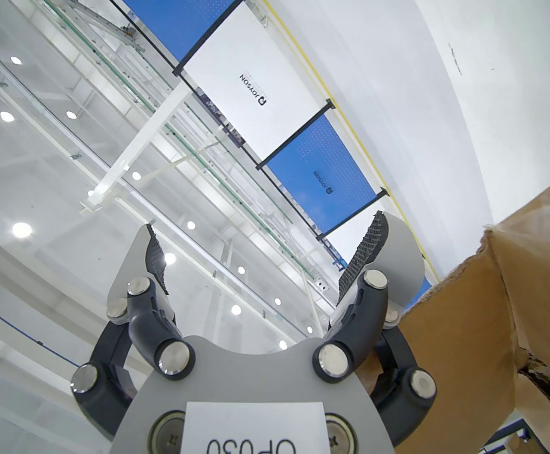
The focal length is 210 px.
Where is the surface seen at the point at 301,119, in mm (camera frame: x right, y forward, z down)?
(449, 2520, -1215)

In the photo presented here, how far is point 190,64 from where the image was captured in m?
2.242

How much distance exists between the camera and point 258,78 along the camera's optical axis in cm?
233.4

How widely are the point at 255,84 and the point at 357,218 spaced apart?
90.73 inches

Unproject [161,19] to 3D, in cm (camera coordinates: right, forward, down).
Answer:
(-111.7, 205.0, -212.4)

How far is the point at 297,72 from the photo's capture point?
92.05 inches

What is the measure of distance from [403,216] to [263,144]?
2.143 metres

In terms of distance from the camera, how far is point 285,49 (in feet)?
7.440

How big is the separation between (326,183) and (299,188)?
15.07 inches

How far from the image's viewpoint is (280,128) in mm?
2559

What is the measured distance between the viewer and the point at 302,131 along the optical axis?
2579 millimetres

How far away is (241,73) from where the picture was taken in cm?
230.4

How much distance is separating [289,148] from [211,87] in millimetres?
1161

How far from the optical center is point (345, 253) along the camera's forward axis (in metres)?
3.313

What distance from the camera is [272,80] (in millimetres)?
2345

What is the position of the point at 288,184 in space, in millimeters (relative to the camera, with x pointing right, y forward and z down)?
(310, 2847, -453)

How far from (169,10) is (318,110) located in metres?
1.952
